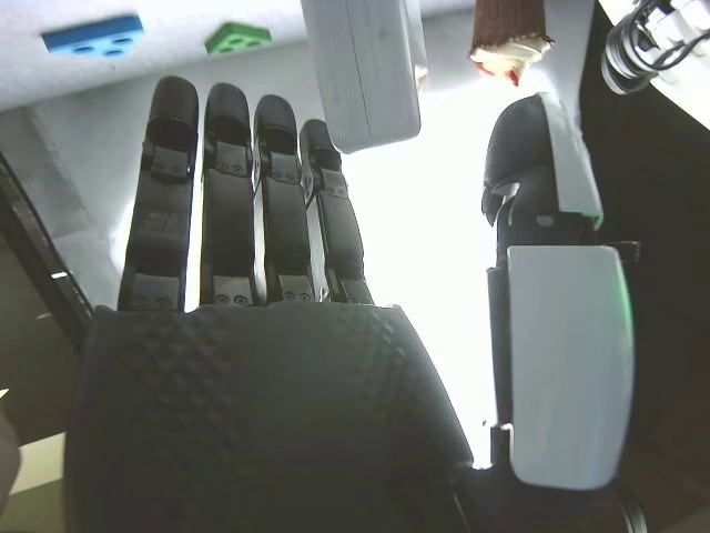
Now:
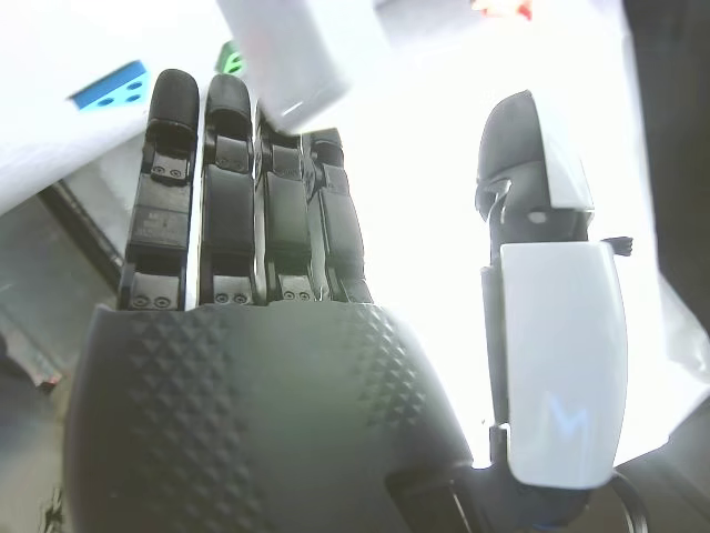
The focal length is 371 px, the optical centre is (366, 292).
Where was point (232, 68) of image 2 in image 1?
[226, 48]
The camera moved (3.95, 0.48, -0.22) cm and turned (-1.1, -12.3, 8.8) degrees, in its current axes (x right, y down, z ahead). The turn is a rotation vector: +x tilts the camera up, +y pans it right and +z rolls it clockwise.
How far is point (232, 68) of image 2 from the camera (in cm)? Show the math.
Same point in image 1: (226, 48)
Lens distortion: small
With the camera's turn undone = (226, 48) rotated by (1.1, 12.3, -8.8) degrees = (276, 71)
Shift in x = 276 - 232 = 44 px
Pixels from centre = 276 - 366 = -90 px
Depth = (focal length * move right - pixels from centre * move ahead) / shift = (371 * 3.95 - (-90) * (-0.22)) / 44 = (1465.45 - 19.8) / 44 = 1445.65 / 44 = 32.9 cm
